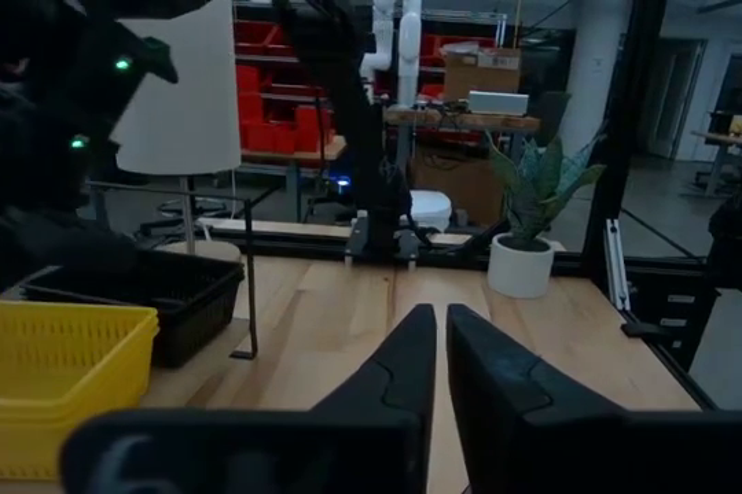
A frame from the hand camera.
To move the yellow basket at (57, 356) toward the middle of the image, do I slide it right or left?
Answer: right
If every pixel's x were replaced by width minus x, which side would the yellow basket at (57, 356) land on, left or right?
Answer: right
